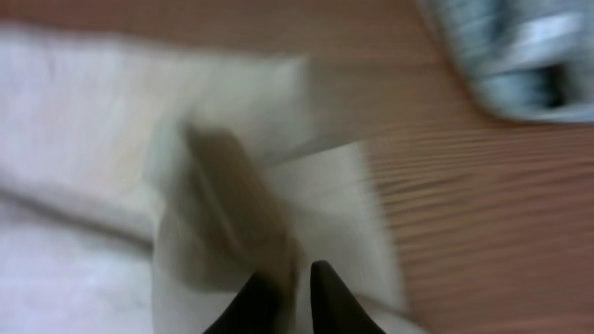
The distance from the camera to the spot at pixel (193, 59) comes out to 0.21 m.
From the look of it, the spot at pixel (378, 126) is 0.22 m from the camera.
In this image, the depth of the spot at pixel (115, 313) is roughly 0.20 m.
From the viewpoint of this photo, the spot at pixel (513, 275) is 0.23 m away.
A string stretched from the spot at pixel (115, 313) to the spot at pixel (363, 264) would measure 0.17 m.
